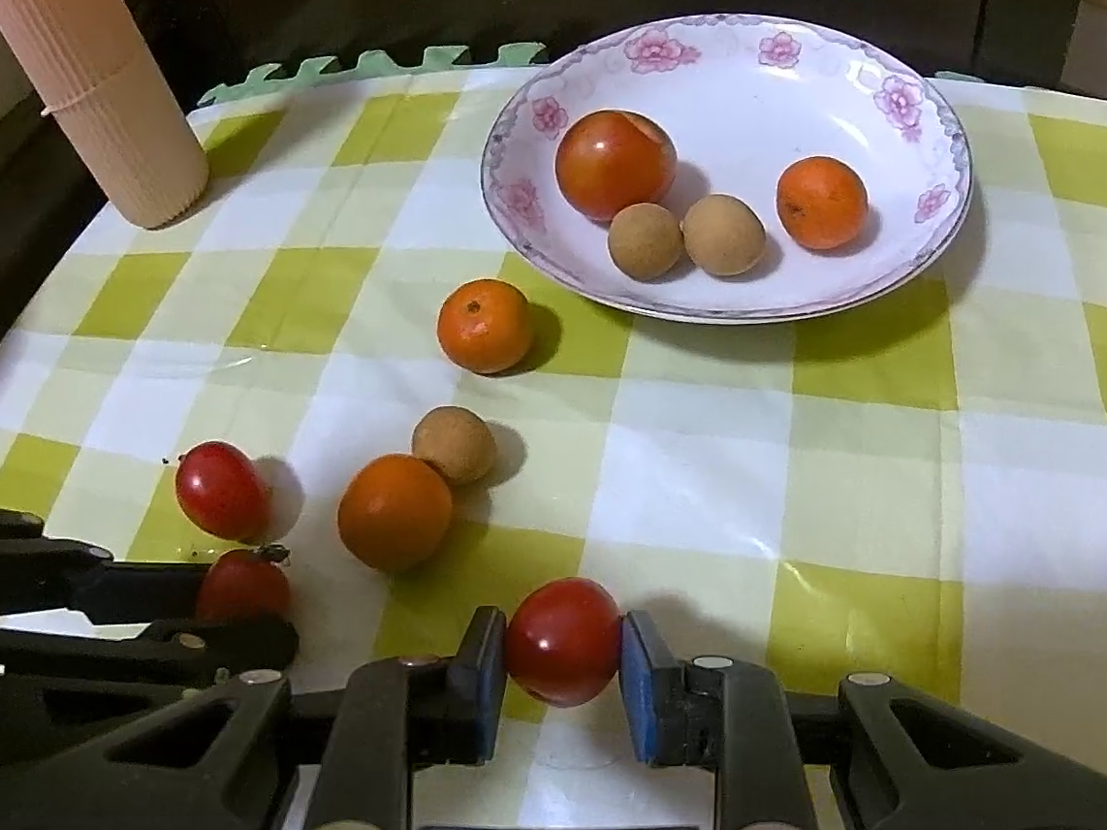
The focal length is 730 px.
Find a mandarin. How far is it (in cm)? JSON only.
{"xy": [483, 326], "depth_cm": 23.5}
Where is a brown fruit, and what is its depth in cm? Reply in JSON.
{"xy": [452, 444], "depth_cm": 21.6}
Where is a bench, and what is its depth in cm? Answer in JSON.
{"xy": [1036, 465], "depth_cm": 19.3}
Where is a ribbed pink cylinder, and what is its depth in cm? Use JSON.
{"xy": [90, 66], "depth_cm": 24.8}
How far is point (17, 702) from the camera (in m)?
0.102
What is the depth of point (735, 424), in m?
0.224
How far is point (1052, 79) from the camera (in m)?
0.261
